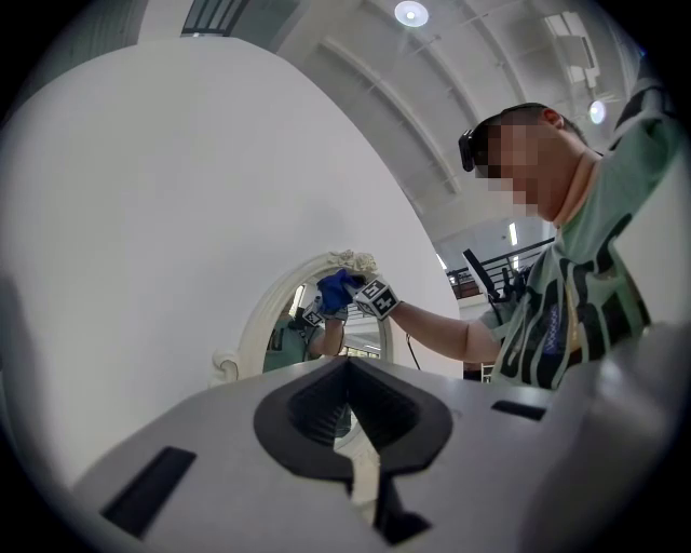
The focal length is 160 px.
When the surface at <288, 220> and the surface at <374, 143> are compared by camera distance, the farther is the surface at <374, 143>.
The camera's distance to the surface at <459, 169> comes out to 12.2 ft.
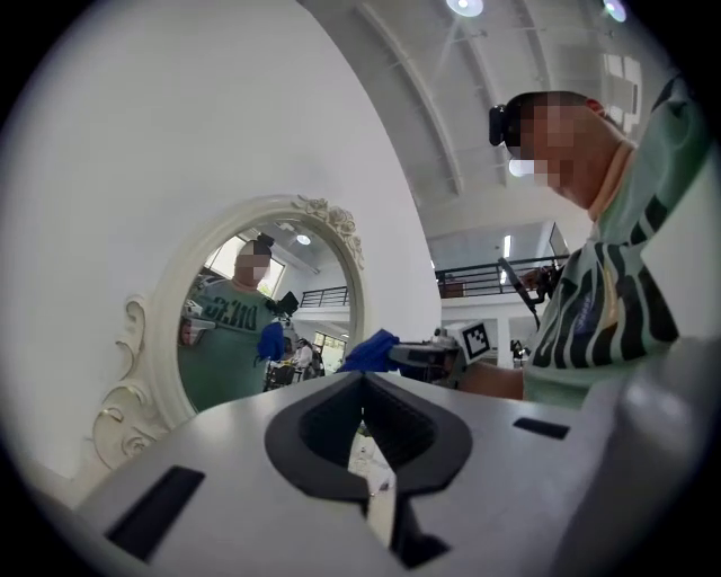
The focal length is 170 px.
When the surface at <426, 388> and the surface at <451, 243> are compared by camera distance, the farther is the surface at <451, 243>.
The camera's distance to the surface at <455, 409> comes out to 0.2 ft.
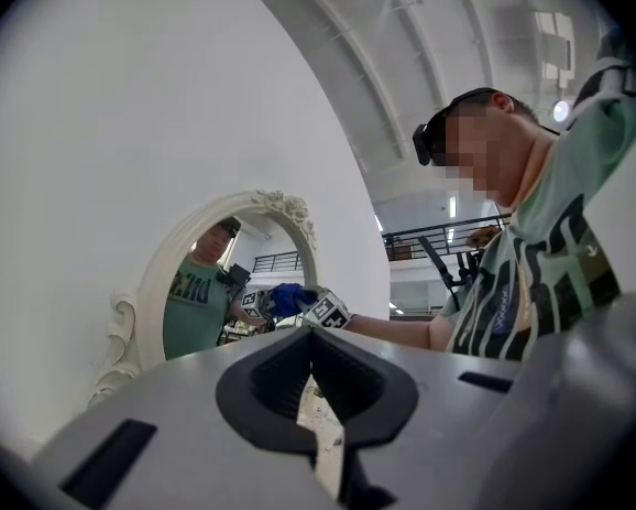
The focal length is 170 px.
When the surface at <374, 101> and the surface at <203, 141> are compared by camera distance, the farther is the surface at <374, 101>.
The camera's distance to the surface at <407, 197> comes out to 16.6 ft.
